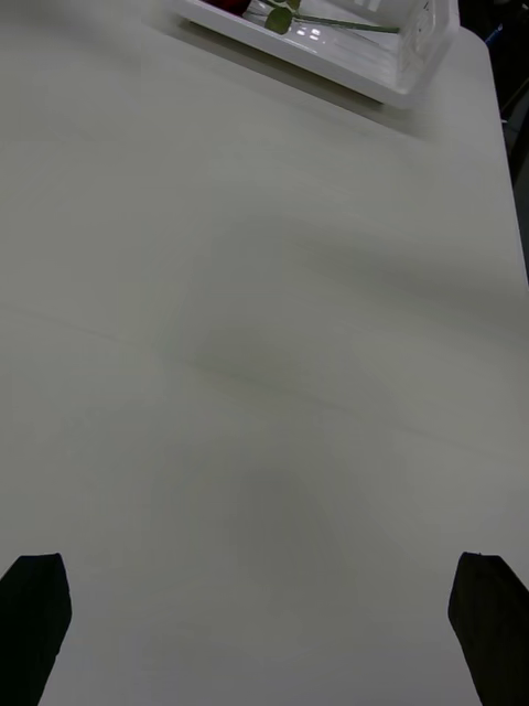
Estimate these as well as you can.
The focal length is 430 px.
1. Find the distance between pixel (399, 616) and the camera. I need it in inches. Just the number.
12.1
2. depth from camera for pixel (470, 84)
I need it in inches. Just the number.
28.8
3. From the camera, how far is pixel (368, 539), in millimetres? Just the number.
325
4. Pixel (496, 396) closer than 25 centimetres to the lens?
no
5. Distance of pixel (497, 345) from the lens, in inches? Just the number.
18.1
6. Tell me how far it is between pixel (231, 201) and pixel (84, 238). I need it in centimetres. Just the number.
15.4
